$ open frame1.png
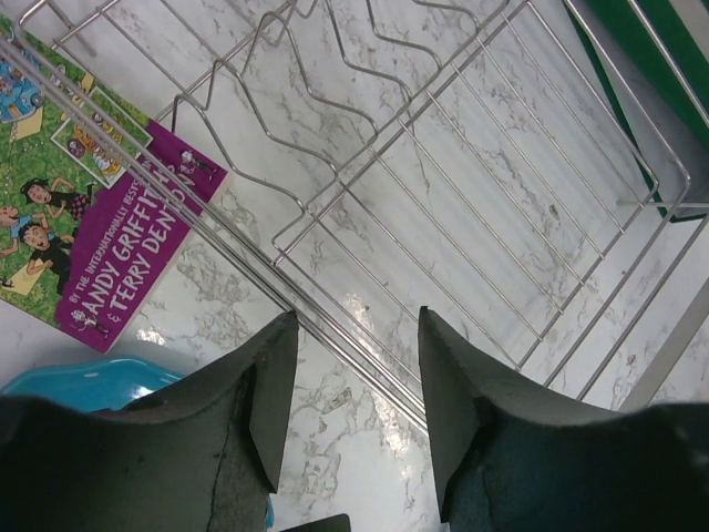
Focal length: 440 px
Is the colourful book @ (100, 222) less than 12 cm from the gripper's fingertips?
Nope
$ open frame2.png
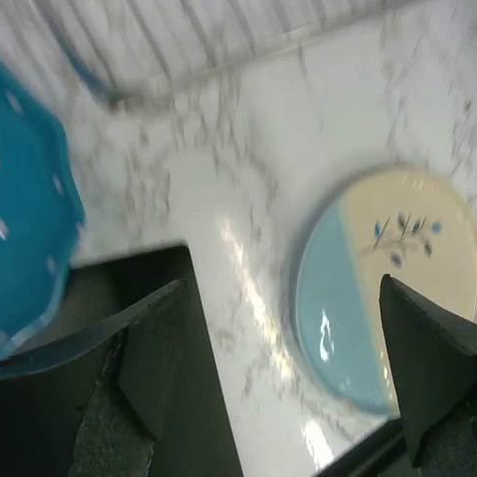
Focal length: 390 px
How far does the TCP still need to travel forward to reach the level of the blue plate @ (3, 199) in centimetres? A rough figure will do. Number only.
7
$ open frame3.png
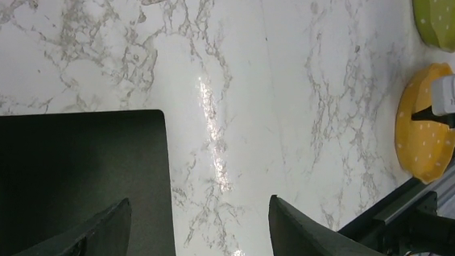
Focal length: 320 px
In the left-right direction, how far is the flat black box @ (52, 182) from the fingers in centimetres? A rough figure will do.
10 left
